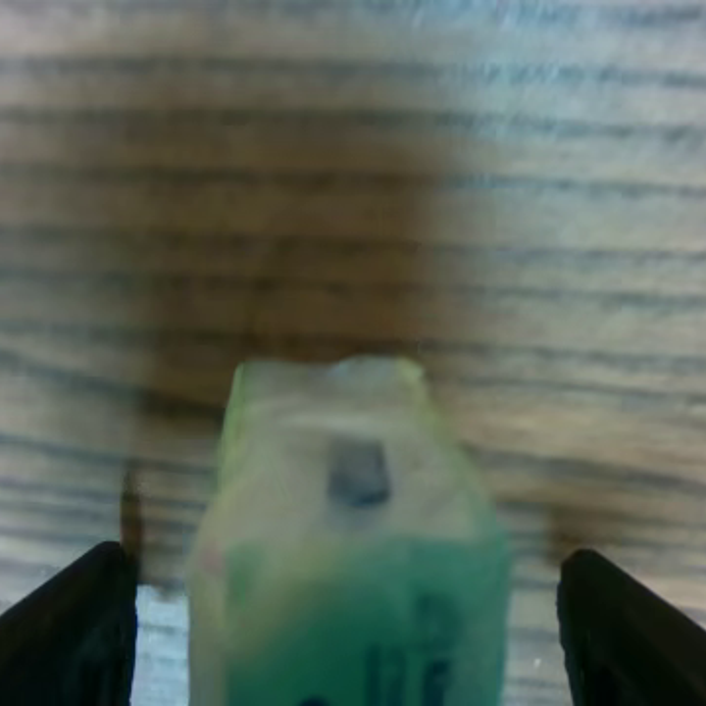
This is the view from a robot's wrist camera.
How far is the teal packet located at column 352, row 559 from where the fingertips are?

2.2 centimetres, roughly.

